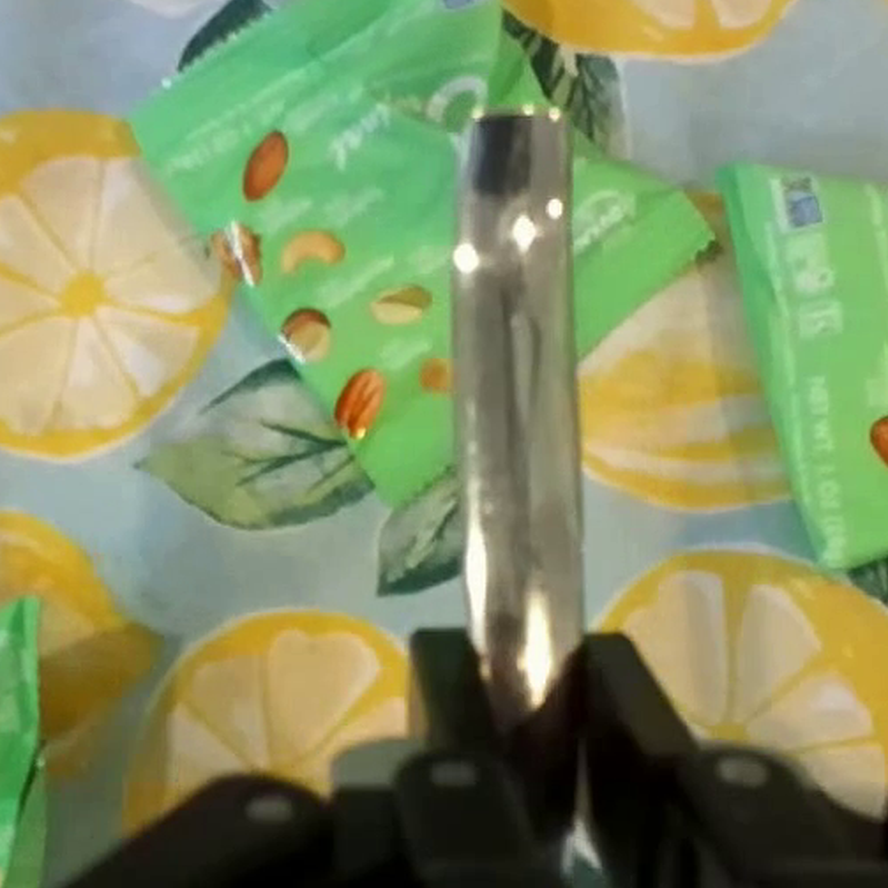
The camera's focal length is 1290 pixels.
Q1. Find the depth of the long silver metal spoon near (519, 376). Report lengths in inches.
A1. Roughly 6.3 inches

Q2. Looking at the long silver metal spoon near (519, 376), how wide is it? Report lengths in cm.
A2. Roughly 1.5 centimetres

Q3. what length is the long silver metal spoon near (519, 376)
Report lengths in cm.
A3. Roughly 8.1 centimetres

